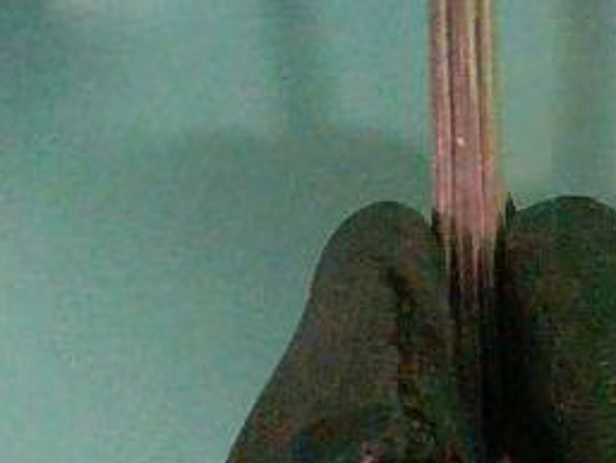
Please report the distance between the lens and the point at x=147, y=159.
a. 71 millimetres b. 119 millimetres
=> b
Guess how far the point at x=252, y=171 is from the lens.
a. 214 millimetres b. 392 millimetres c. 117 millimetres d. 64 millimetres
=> c
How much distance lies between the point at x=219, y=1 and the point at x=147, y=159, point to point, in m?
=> 0.021 metres.
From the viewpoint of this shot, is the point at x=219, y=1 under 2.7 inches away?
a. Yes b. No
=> b
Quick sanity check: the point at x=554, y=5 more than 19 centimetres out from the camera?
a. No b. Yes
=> a
